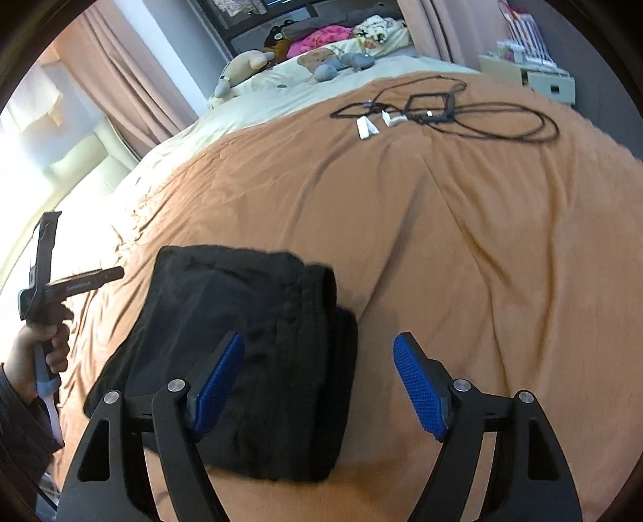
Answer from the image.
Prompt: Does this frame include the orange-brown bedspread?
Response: yes

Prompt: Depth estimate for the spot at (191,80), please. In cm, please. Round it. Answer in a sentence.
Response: The estimated depth of the spot at (191,80) from the camera is 85 cm.

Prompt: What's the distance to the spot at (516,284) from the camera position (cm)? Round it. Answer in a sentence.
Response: The photo places the spot at (516,284) at a depth of 15 cm.

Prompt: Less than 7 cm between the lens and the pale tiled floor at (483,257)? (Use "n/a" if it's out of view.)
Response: n/a

